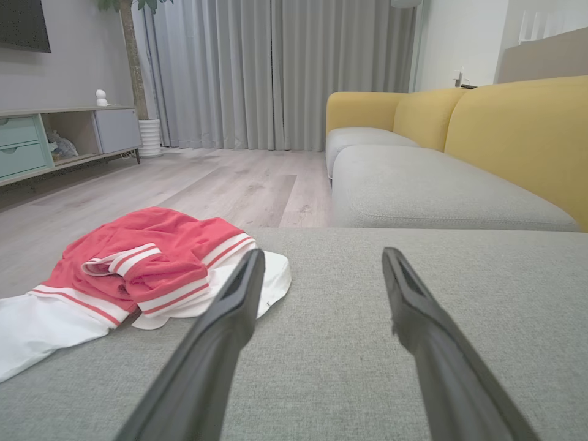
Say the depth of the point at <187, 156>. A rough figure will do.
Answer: 3.2 metres
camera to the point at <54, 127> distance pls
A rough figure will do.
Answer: 2.3 metres
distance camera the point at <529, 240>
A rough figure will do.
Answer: 0.4 metres
